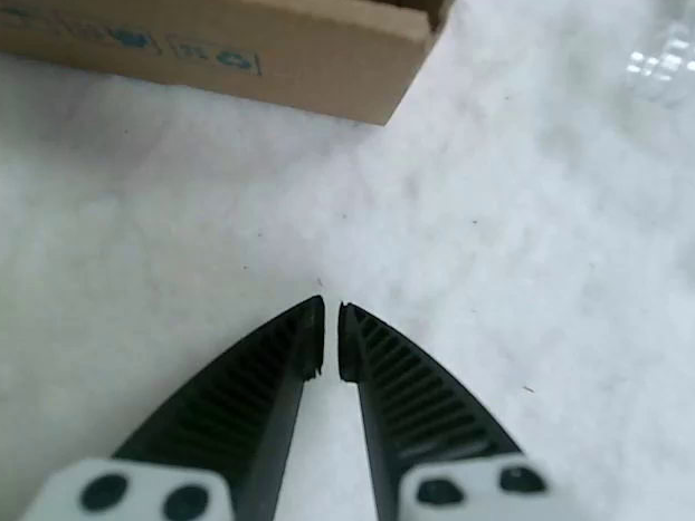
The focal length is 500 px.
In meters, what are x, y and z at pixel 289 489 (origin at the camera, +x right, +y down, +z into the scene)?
(-0.015, 0.059, 0.130)

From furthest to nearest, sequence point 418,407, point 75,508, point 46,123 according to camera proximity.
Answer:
point 46,123, point 418,407, point 75,508

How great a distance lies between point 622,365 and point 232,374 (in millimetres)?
105

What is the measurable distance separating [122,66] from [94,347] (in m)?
0.072

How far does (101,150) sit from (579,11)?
14.1 centimetres

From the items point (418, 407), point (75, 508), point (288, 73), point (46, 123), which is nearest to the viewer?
point (75, 508)

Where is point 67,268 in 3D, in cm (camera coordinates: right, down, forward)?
(-7.2, 0.2, 13.2)

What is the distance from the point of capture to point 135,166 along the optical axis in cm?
13.6

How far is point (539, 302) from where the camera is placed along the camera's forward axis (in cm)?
13.8

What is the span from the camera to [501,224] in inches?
5.51

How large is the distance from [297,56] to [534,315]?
0.297ft

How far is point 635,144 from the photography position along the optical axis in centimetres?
14.5

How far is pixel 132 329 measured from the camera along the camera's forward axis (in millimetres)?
132

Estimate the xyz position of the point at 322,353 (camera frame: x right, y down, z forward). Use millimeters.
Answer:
(-6, 24, 128)

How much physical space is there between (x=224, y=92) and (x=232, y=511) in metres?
0.104

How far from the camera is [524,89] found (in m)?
0.144

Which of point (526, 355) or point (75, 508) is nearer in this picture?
point (75, 508)

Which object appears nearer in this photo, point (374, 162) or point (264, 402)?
point (264, 402)

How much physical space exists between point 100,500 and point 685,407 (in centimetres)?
14.5

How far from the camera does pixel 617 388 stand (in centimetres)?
13.7

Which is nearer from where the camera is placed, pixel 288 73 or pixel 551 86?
pixel 288 73

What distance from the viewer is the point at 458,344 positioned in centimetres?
13.6

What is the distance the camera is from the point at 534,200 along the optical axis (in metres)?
0.141
